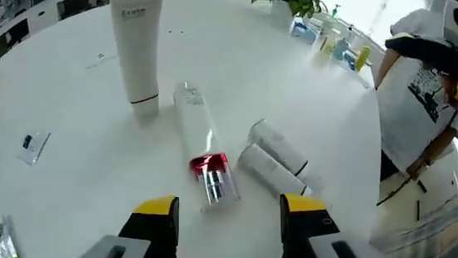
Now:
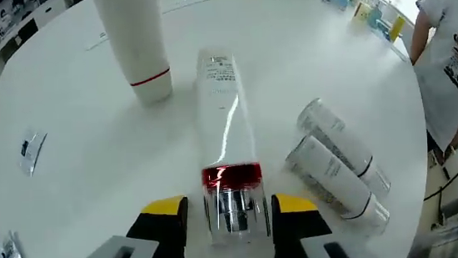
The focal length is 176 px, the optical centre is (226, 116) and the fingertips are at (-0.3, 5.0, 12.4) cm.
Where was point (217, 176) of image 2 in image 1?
[203, 162]
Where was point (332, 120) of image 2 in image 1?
[272, 134]
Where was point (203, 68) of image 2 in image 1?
[181, 95]
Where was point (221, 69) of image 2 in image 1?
[193, 97]
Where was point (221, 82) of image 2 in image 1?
[194, 106]
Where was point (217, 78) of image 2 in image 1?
[191, 104]
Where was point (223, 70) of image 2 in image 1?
[195, 98]
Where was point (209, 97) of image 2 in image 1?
[187, 116]
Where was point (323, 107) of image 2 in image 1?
[267, 125]
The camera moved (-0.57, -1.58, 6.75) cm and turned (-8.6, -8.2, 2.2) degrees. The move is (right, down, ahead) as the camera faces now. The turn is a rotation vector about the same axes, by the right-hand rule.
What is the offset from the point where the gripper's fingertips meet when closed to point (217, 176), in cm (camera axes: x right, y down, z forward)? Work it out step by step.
Match in image 1: (203, 162)
Lens distortion: small
Without the rotation = (203, 162) rotated by (8.6, 8.2, -2.2) degrees = (230, 135)
Disparity in y = 135 - 176 = -41 px
Pixels from centre = 135 - 116 = 19 px
Depth = (focal length * move down - pixels from centre * move ahead) / disparity = (176 * (-1.58) - 19 * 6.75) / (-41) = (-278.08 - 128.25) / (-41) = -406.33 / (-41) = 9.9 cm
Right of the camera: about -0.6 cm
Down from the camera: about 3.5 cm
Offset = (right, down, depth) - fingertips = (-0.6, 3.5, 9.9) - (-0.3, 5.0, 12.4) = (-0.3, -1.5, -2.5) cm
Between the fingers? maybe
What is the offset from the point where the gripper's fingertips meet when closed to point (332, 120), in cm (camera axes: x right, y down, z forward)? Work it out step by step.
Match in image 1: (272, 134)
Lens distortion: too large to triangulate
Estimated depth: about 13.8 cm
Right of the camera: about 9.5 cm
Down from the camera: about 0.3 cm
Offset = (right, down, depth) - fingertips = (9.5, 0.3, 13.8) - (-0.3, 5.0, 12.4) = (9.8, -4.7, 1.4) cm
Between the fingers? no
